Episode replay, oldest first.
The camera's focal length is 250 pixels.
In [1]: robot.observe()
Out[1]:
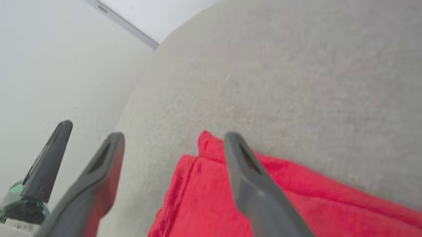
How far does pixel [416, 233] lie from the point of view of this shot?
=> roughly 14 cm
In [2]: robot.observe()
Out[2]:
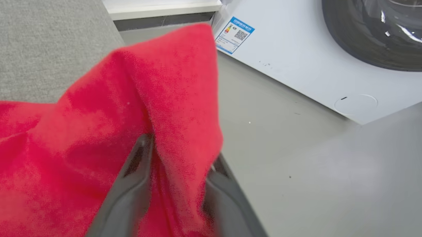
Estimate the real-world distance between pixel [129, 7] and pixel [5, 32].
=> roughly 50 cm
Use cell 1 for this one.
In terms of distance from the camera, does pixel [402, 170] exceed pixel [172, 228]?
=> no
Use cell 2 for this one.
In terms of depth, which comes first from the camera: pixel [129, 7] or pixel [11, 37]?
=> pixel [11, 37]
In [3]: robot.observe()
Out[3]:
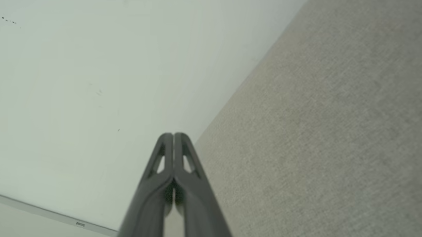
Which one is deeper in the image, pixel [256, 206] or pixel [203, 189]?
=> pixel [256, 206]
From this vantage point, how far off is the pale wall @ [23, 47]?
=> roughly 58 cm
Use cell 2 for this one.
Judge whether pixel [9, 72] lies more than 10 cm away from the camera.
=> yes
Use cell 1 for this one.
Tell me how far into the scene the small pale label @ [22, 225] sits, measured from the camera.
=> roughly 20 cm
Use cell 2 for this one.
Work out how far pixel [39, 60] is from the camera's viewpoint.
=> roughly 15 cm
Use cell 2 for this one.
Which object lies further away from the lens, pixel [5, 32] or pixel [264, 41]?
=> pixel [264, 41]
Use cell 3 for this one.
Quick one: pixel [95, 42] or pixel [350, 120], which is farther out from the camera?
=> pixel [95, 42]
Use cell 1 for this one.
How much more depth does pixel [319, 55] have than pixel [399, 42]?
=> roughly 5 cm
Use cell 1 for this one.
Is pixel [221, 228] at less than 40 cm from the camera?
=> yes
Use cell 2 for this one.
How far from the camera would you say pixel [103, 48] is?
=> roughly 20 cm
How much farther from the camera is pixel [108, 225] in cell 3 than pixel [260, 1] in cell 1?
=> 67 cm
